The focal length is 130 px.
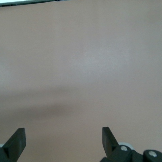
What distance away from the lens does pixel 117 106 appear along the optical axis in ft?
1.947

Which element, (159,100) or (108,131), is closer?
(108,131)

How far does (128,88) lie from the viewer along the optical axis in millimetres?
591

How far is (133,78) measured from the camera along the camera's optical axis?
589 mm

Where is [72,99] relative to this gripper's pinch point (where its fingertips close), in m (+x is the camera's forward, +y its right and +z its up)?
(0.421, -0.020, -0.022)

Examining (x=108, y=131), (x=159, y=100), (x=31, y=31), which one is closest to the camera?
(x=108, y=131)

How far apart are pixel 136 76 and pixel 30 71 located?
47.2cm

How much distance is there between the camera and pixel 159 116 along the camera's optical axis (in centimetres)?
60.3

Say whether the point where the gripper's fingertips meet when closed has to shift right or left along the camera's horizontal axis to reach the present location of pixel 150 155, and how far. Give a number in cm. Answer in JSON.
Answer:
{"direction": "right", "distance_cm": 7.1}

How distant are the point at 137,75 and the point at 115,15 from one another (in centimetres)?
27.7

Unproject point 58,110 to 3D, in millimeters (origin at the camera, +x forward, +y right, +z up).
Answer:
(585, -102, -133)

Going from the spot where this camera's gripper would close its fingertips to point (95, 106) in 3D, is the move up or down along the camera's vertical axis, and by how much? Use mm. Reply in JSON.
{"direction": "down", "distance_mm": 54}

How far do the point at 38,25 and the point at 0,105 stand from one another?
401 mm

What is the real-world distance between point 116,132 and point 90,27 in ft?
1.582

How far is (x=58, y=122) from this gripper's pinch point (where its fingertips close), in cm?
45.2

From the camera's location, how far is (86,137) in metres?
0.597

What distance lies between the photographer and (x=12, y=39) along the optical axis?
557mm

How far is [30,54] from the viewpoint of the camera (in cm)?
56.4

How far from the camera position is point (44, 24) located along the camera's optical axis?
0.560 metres

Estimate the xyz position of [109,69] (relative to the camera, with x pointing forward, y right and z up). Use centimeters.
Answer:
(58.2, 12.4, 5.1)

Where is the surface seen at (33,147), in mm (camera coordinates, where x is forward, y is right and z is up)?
(590, -224, -311)

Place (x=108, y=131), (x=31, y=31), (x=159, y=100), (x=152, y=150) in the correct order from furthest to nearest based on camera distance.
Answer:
(x=159, y=100)
(x=31, y=31)
(x=108, y=131)
(x=152, y=150)

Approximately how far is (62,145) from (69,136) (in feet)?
0.187

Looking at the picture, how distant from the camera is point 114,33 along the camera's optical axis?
574 mm

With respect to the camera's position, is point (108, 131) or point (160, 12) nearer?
point (108, 131)

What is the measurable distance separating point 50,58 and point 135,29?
0.387 m

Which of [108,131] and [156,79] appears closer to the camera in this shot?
[108,131]
